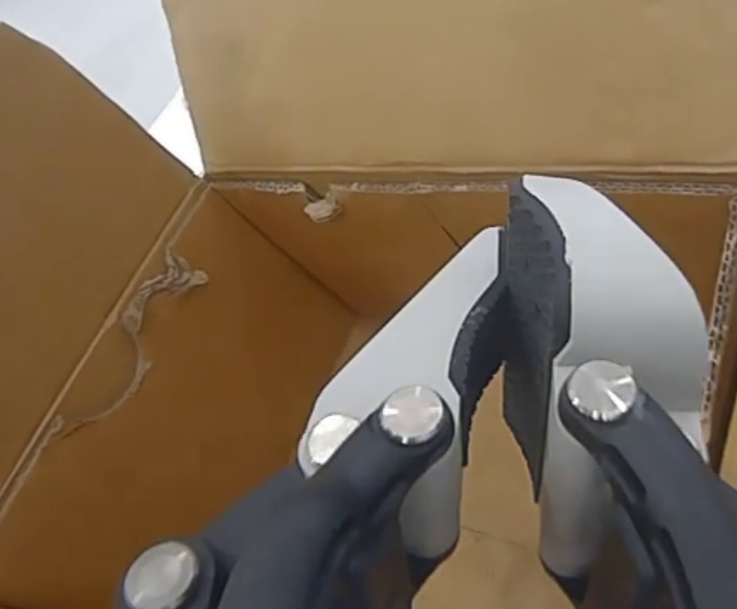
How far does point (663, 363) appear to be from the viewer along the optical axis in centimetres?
9.3

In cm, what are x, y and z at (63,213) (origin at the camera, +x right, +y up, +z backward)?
(-14.3, 4.3, -35.4)

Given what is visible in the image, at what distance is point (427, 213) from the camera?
317 mm

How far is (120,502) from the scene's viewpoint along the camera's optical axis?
1.282ft

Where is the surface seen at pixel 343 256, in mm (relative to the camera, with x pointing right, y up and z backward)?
(-16, 27, -403)

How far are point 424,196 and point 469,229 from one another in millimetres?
26

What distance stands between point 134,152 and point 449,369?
1.037 ft

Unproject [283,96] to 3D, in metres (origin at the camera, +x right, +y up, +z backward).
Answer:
(-0.043, 0.099, -0.336)

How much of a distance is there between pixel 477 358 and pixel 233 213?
0.325m

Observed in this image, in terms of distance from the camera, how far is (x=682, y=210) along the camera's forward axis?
0.226 meters

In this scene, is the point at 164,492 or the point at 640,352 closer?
the point at 640,352

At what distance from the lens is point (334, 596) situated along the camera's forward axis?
7.6 cm

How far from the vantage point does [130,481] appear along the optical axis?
39.4 cm

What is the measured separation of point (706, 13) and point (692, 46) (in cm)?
1.1

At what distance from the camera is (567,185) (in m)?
0.117

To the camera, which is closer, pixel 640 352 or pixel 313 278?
pixel 640 352

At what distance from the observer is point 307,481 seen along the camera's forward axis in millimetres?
85

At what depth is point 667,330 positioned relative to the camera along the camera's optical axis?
9.4cm

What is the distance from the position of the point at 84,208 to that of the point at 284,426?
0.180 meters

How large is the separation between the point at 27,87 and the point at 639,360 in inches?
12.79
